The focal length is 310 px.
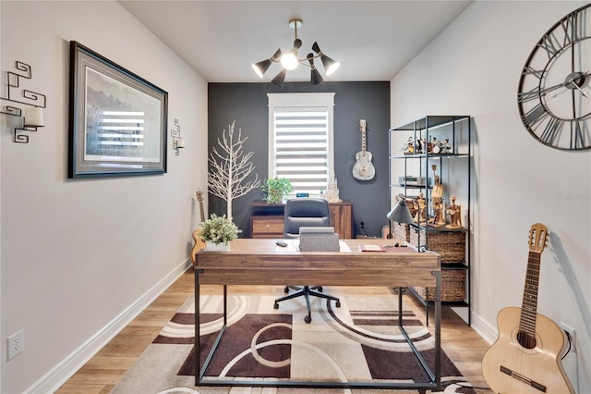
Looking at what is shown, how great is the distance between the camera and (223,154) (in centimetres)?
496

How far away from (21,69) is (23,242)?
3.12 feet

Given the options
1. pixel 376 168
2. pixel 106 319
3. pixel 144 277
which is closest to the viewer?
pixel 106 319

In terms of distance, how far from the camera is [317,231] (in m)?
2.12

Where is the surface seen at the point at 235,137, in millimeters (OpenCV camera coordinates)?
(-953, -953, 4953)

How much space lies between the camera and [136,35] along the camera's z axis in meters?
2.84

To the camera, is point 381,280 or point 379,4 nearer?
point 381,280

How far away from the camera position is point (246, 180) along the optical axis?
4.94 meters

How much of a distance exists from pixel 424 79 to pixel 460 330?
268cm

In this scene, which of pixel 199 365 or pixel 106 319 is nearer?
pixel 199 365

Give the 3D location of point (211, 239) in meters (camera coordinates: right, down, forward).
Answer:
(-0.55, 0.27, 2.01)

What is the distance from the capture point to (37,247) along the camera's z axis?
181 centimetres

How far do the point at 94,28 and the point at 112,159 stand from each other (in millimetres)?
965

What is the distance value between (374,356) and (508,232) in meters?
1.30

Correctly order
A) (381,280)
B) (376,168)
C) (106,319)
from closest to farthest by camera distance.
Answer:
1. (381,280)
2. (106,319)
3. (376,168)

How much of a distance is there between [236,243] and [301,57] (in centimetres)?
250

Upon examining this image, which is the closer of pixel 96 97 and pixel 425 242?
pixel 96 97

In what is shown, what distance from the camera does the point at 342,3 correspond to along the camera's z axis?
8.53 ft

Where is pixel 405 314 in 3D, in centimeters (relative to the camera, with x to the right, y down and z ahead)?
(103, 110, 289)

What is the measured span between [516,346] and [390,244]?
0.95m

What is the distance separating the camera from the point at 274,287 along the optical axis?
3564 mm

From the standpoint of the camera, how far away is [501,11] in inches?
88.2

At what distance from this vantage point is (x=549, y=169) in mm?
1844
